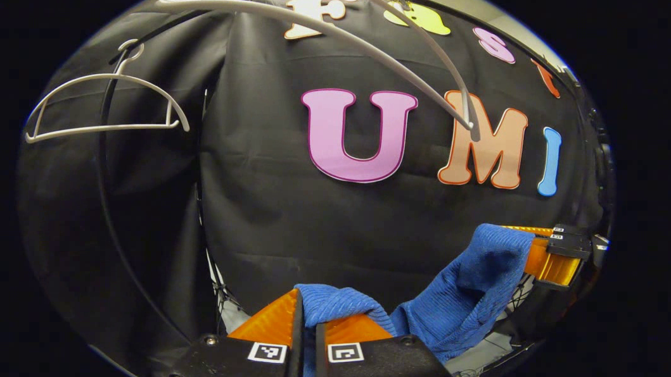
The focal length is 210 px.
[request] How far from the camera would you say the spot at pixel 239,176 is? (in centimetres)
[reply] 54.8
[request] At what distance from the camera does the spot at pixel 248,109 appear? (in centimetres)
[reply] 53.7
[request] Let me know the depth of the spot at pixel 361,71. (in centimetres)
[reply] 47.4
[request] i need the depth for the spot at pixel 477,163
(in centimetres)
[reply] 45.2
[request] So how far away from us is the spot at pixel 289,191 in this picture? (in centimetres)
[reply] 53.6
